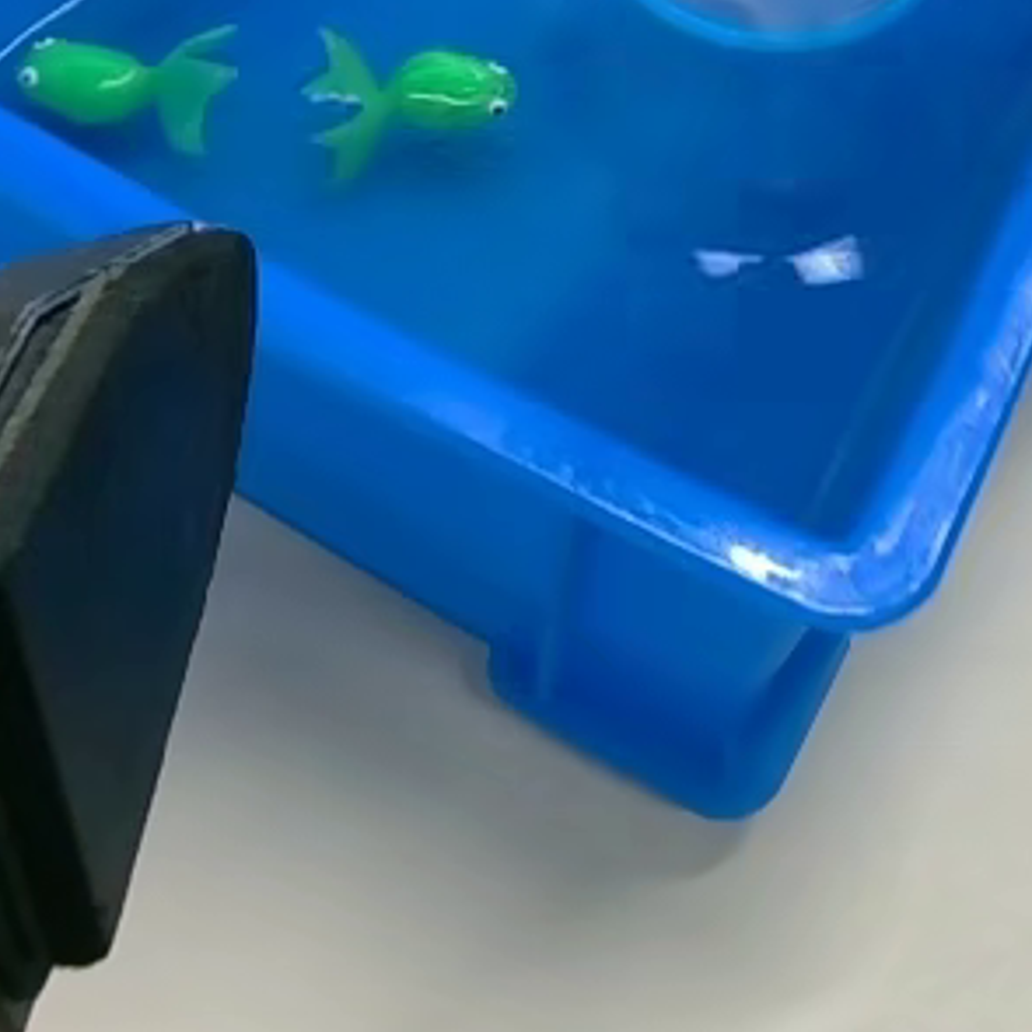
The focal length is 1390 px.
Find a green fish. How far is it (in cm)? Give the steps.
Position in the image: (85, 82)
Edge pixels: (38, 104), (223, 89)
Apparent span = √((223 − 38)² + (104 − 89)²) = 186 px
Actual span ≈ 3.2 cm
Depth = focal length × actual span ÷ apparent span = 1390 × 3.2 ÷ 186 = 23.9 cm
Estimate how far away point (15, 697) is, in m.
0.061
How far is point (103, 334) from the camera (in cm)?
7.0
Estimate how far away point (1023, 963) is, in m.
0.197
